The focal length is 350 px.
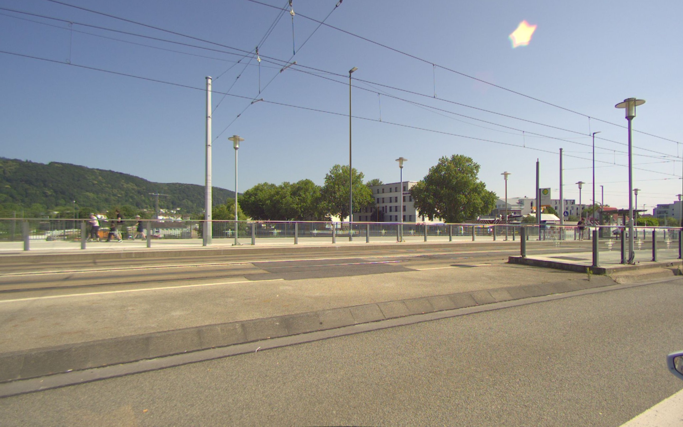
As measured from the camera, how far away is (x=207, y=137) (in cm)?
2103

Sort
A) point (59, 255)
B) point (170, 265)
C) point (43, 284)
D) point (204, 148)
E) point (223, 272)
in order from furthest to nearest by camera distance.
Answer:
1. point (204, 148)
2. point (59, 255)
3. point (170, 265)
4. point (223, 272)
5. point (43, 284)

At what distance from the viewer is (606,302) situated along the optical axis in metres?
6.34

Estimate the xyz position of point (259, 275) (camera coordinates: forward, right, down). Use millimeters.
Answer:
(7307, -1776, 1198)

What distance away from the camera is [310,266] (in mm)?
8892

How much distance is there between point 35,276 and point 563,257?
13.0 m

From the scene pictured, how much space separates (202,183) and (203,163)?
1.13 m

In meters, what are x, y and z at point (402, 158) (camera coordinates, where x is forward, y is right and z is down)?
(19.74, 3.28, -3.14)

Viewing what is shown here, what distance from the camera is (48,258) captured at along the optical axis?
9.86 meters

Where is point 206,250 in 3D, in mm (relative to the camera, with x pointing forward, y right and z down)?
(12104, -4742, 1149)

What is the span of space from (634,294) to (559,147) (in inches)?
1507

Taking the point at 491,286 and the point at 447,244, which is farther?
the point at 447,244

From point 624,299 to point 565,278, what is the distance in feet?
4.63

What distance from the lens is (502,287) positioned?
6.65 metres

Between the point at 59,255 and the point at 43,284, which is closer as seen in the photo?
the point at 43,284

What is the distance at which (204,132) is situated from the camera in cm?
2091

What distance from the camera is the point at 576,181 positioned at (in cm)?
2830

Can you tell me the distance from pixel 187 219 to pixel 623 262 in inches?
944

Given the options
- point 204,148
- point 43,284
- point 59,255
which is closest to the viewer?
point 43,284

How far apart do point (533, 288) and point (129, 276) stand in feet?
27.0

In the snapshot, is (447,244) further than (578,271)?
Yes

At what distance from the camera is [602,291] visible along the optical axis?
7182mm

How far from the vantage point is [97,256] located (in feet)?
34.4
